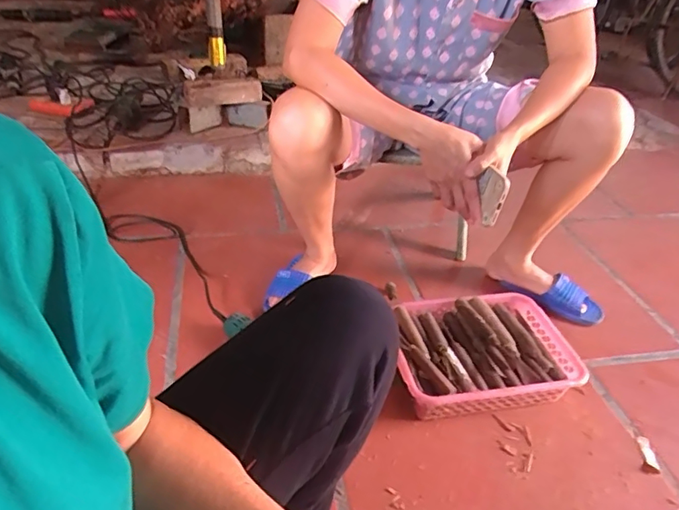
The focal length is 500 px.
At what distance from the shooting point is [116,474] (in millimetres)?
289

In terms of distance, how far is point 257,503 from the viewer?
348 mm

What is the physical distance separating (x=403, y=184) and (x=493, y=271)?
0.47 metres

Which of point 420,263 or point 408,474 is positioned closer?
point 408,474

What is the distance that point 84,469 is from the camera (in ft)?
0.87

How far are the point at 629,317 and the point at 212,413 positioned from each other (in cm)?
101.9

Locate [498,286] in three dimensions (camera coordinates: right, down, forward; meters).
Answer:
(0.366, 0.072, 1.164)

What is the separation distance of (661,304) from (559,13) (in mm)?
779

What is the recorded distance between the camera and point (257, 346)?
43.0 cm

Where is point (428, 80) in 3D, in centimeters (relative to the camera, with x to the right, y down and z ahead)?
(16.8, -32.9, 95.0)

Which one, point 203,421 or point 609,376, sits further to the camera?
point 609,376

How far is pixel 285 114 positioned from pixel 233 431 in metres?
0.49

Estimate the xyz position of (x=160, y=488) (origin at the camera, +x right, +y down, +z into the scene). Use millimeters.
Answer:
(-129, 168, 362)

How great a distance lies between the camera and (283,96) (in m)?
0.77

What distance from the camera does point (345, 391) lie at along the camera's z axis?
1.319 feet

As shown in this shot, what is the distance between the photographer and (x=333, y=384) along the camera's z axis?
40.4 centimetres

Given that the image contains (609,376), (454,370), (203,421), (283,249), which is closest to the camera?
(203,421)

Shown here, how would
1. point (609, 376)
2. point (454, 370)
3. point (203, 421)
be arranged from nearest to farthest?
point (203, 421), point (454, 370), point (609, 376)

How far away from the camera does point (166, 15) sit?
6.960ft

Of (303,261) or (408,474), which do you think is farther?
(303,261)

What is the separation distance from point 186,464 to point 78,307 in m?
0.17

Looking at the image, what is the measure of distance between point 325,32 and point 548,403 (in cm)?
72.0

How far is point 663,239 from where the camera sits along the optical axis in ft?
4.48
